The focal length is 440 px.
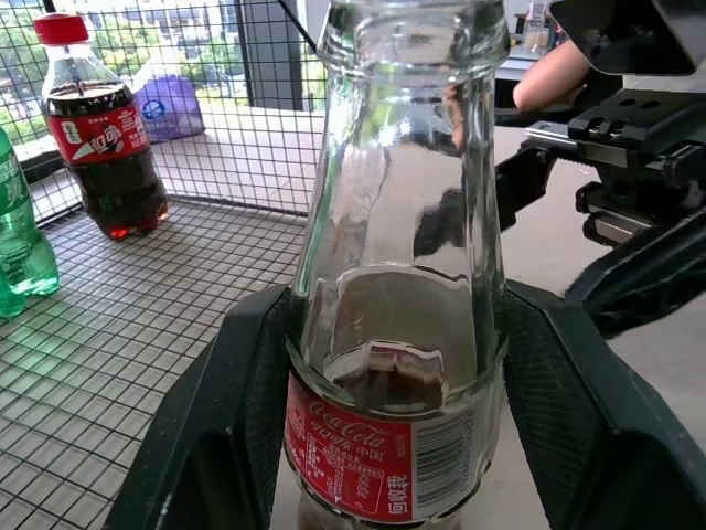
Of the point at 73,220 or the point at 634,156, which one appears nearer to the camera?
the point at 634,156

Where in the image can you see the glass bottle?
(397, 277)

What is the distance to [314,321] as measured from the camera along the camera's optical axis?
0.284ft

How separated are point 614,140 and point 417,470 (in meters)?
0.12

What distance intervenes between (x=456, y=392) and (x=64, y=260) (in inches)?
12.78

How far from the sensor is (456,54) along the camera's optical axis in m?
0.07

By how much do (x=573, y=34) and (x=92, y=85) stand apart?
294 mm

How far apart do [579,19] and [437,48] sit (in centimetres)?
10.0

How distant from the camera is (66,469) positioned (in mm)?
180

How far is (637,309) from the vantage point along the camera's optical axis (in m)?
0.11

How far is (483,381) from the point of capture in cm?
8.5

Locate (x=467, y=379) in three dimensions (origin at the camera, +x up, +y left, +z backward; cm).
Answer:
(-2.2, -2.2, -8.3)

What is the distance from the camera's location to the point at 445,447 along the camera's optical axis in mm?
88

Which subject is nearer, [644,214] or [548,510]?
[548,510]

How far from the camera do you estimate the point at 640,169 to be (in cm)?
14.0

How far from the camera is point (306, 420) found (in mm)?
93

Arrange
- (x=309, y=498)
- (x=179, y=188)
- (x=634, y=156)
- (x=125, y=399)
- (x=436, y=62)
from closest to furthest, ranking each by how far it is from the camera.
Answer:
1. (x=436, y=62)
2. (x=309, y=498)
3. (x=634, y=156)
4. (x=125, y=399)
5. (x=179, y=188)

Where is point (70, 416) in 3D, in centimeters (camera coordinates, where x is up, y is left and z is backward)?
(-7.0, 13.0, -20.1)
